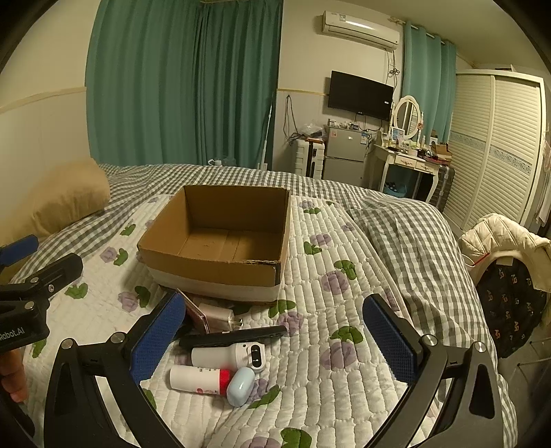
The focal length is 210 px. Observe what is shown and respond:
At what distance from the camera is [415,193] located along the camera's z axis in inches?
88.10

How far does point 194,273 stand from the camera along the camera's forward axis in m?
0.278

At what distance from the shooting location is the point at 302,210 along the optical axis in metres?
0.544

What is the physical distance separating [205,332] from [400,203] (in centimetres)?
47.9

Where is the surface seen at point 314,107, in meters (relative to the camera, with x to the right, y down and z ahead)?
(0.435, -1.349, 2.012)

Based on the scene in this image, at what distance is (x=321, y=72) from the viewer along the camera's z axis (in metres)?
1.797

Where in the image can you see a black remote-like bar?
[234, 337]

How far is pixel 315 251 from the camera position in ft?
1.322

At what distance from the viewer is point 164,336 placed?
0.255 ft

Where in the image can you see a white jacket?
(499, 241)

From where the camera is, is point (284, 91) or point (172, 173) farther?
point (284, 91)

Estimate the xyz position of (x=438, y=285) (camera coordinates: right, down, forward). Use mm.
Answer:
(234, 78, 230)

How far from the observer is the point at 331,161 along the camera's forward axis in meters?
1.953

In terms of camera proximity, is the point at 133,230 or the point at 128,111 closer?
the point at 133,230

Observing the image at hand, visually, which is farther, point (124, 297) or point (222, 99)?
point (222, 99)

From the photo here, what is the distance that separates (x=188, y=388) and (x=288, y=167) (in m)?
2.386

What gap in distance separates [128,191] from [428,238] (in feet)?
2.418

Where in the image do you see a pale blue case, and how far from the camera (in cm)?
(240,386), 19.1 cm

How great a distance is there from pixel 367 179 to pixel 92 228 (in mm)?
2479

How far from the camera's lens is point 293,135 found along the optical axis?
219.8cm
